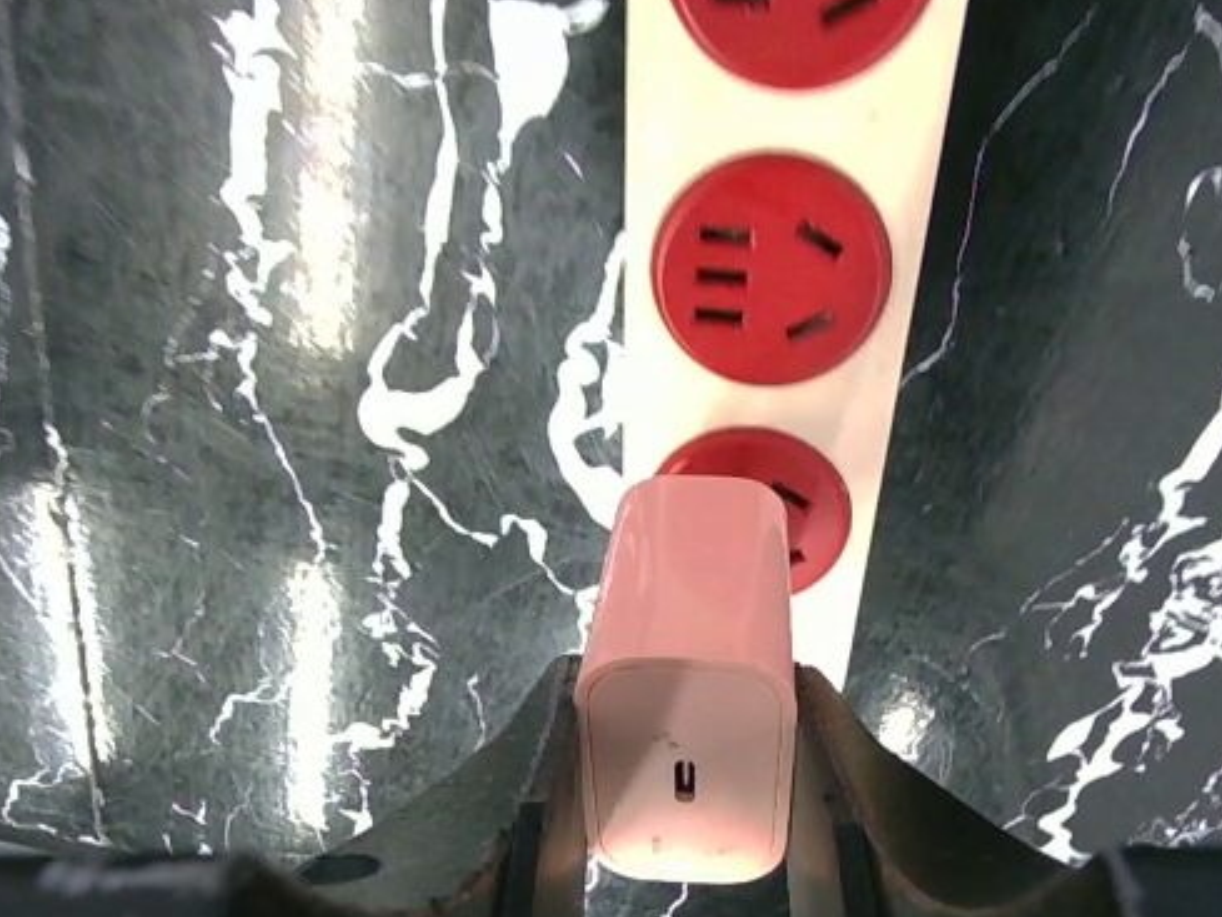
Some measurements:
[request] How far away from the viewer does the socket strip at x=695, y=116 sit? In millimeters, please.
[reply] 139 millimeters
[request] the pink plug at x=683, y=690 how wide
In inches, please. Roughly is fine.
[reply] 1 inch
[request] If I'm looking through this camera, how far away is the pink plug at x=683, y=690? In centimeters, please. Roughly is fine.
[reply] 12 centimeters
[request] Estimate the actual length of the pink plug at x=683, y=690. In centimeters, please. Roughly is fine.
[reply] 6 centimeters
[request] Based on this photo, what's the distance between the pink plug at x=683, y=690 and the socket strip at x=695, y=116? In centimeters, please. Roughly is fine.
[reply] 8 centimeters
